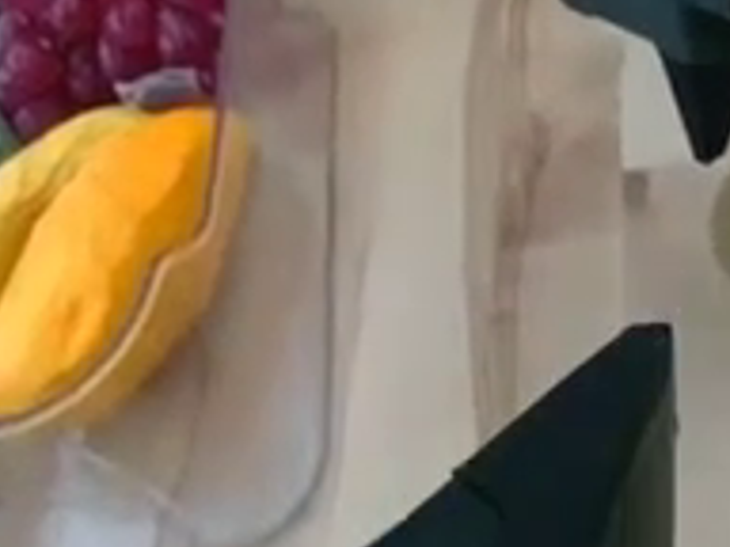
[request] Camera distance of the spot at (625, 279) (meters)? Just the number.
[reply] 0.375
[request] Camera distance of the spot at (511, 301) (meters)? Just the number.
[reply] 0.390
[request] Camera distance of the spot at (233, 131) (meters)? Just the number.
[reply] 0.437
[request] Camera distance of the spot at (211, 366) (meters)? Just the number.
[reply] 0.428
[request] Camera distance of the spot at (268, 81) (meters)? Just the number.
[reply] 0.492
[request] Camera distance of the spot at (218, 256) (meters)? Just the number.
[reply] 0.430
